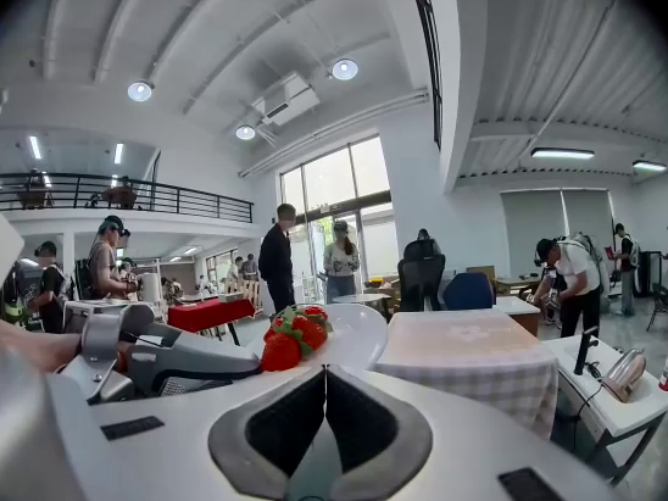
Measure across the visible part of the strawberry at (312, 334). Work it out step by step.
Actual size ~ 3.3 cm
Edge pixels: (294, 320), (323, 342)
Apparent size = sqrt((323 - 294)**2 + (342 - 320)**2) = 36 px
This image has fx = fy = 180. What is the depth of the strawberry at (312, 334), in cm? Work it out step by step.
Depth = focal length * actual size / apparent size = 180 * 3.3 / 36 = 16.5 cm
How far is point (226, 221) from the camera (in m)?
4.884
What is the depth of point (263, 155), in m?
5.361
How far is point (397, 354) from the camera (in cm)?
60.0
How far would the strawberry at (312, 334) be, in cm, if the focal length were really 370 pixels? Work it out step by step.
Depth = focal length * actual size / apparent size = 370 * 3.3 / 36 = 33.9 cm
